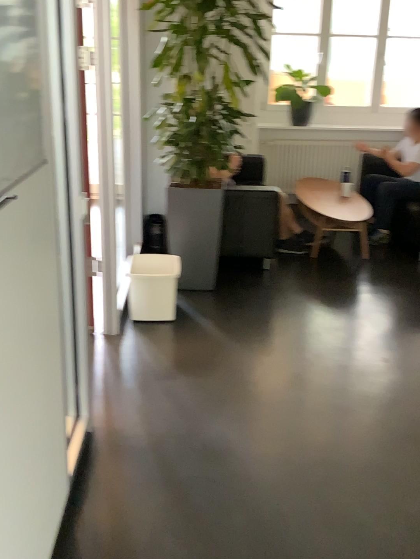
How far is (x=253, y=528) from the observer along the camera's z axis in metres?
2.23

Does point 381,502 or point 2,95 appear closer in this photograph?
point 2,95

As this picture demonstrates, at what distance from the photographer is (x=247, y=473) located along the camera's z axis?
252 cm

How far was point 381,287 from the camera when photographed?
179 inches

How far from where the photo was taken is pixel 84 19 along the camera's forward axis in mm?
2672

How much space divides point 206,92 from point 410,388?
2223 mm

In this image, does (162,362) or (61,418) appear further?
(162,362)

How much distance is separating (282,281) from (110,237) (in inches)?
60.7

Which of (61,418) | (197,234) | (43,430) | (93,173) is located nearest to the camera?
(43,430)

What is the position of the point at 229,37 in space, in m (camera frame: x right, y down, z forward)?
(0.12, -1.50, 3.75)

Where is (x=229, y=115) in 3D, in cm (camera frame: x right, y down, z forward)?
(13, -108, 404)

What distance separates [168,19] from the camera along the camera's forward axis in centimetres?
382

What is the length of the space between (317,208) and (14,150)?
3.62m

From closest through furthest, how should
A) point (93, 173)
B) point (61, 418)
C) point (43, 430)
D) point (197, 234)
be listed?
point (43, 430)
point (61, 418)
point (93, 173)
point (197, 234)

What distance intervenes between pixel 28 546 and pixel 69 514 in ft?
1.15

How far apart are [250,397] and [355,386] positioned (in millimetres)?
554

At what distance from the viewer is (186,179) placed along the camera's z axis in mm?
4124

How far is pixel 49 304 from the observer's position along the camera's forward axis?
189 centimetres

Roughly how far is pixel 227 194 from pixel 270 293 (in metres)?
0.81

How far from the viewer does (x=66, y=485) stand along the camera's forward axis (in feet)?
6.91

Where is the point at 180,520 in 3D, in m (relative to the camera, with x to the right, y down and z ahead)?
(-0.10, 0.86, 2.27)

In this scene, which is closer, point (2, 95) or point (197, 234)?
point (2, 95)

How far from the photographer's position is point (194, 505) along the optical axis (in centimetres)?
234
